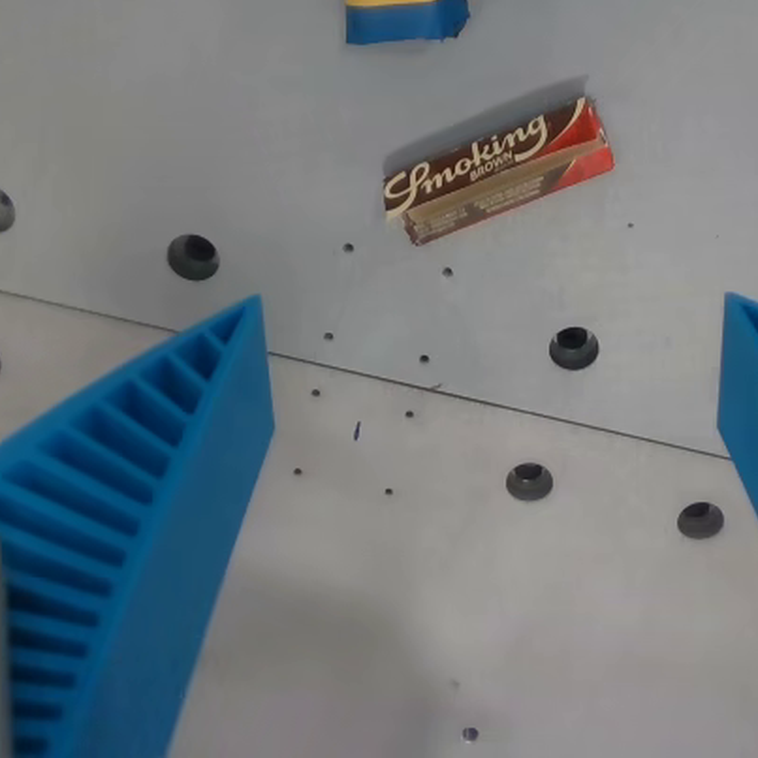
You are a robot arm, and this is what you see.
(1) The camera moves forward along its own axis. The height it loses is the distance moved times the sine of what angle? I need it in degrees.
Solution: 60
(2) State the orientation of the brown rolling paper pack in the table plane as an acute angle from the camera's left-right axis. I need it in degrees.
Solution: 24
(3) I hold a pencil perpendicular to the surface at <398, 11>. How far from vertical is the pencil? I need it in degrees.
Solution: 22
